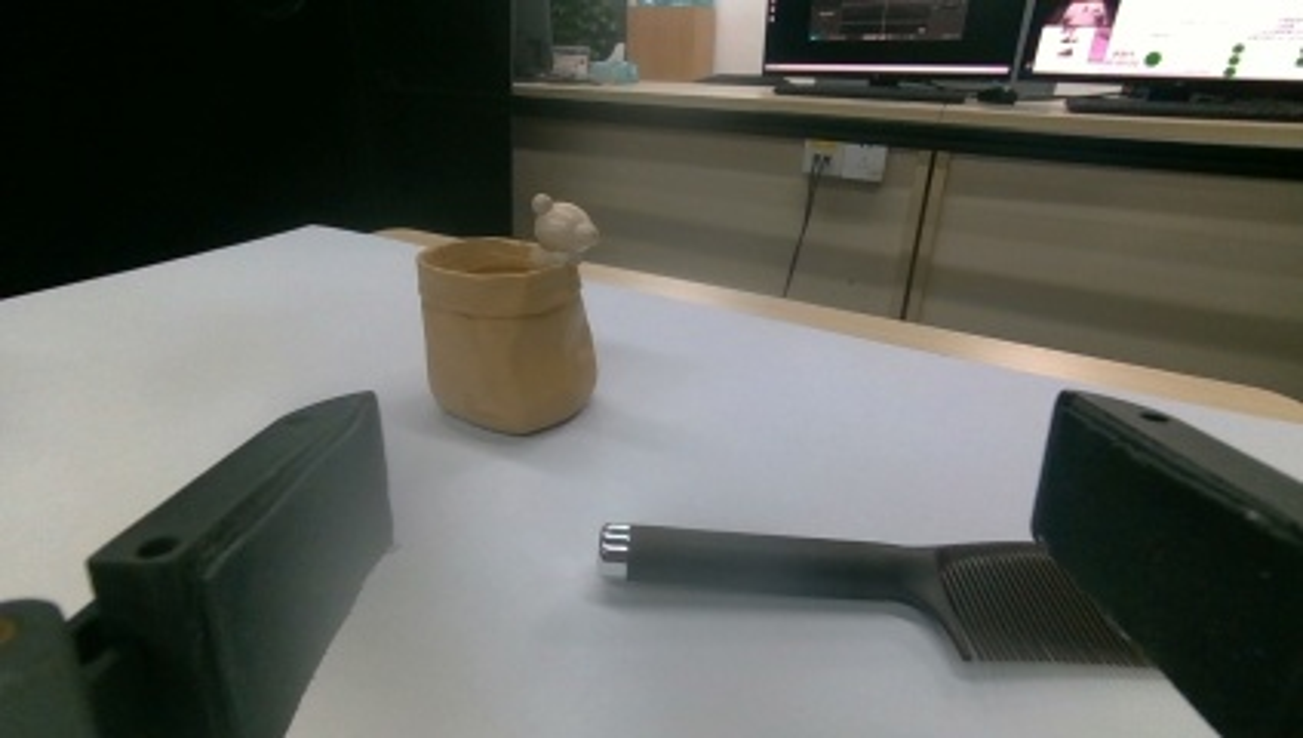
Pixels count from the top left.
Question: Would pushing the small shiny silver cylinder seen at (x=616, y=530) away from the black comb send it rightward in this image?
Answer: no

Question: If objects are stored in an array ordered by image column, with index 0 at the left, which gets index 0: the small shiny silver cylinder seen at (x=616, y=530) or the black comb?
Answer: the small shiny silver cylinder

